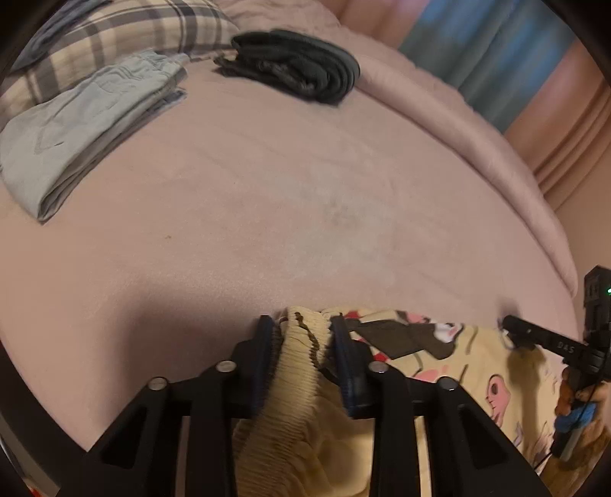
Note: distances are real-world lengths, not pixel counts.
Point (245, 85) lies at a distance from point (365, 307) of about 33 cm.
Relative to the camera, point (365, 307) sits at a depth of 14 cm.
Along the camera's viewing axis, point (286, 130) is 22 cm out.
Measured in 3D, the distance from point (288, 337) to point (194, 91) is 31 cm.
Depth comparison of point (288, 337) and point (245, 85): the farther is point (245, 85).
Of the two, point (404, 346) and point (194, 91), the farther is point (194, 91).
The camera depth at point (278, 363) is 9 cm.
